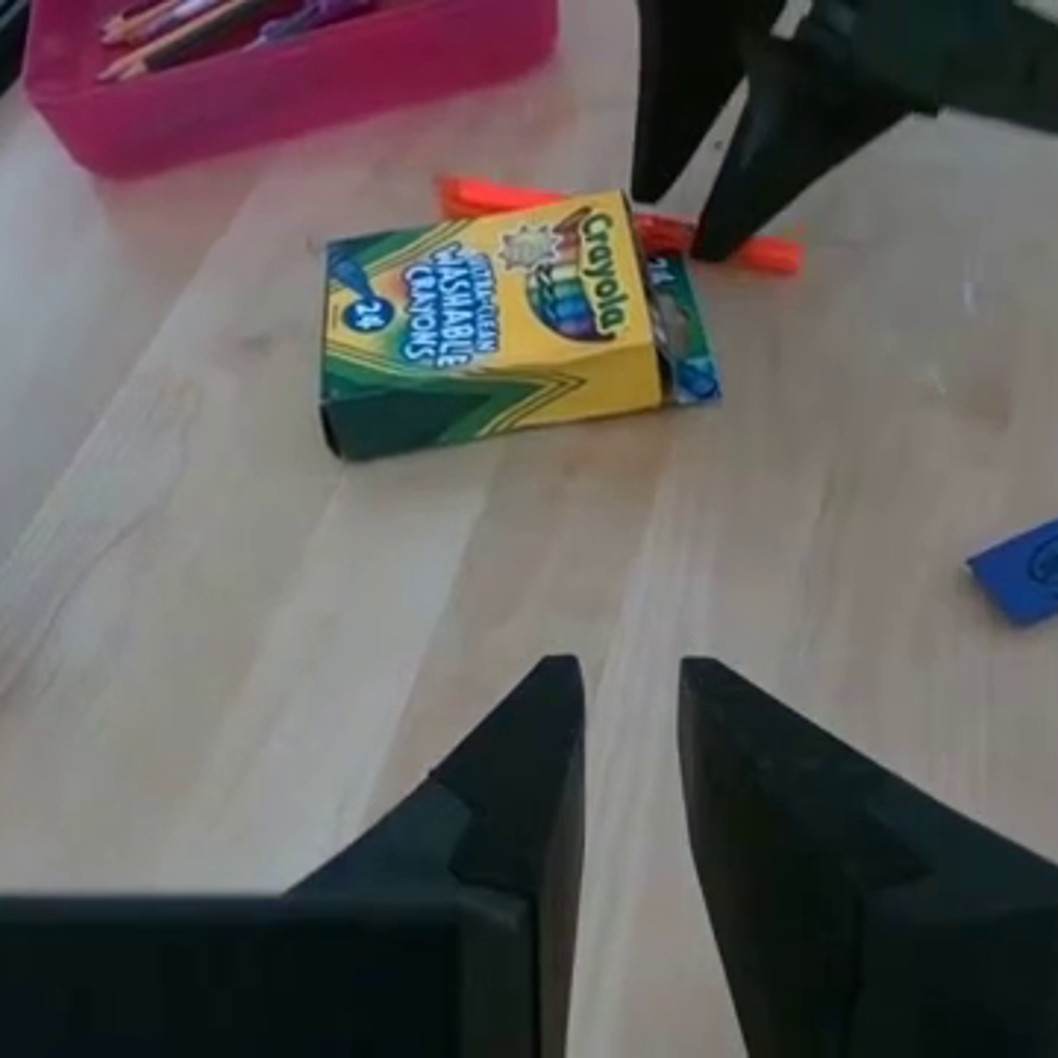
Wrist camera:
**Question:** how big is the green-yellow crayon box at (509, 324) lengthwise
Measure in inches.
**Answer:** A ruler laid along the green-yellow crayon box at (509, 324) would read about 4.7 inches.

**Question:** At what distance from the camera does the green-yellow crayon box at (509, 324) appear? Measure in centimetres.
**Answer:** In this image, the depth of the green-yellow crayon box at (509, 324) is roughly 27.7 centimetres.

